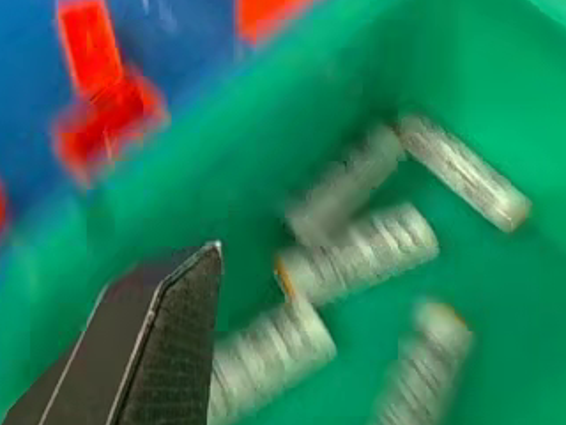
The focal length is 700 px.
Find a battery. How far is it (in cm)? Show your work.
Pixel: (428, 146)
Edge pixels: (400, 119), (523, 221)
Apparent size = sqrt((523 - 400)^2 + (221 - 119)^2) = 160 px
True size ≈ 5.1 cm
Distance = focal length * true size / apparent size = 700 * 5.1 / 160 = 22.3 cm
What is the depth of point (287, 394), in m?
0.199
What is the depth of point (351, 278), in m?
0.212
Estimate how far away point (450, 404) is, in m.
0.202
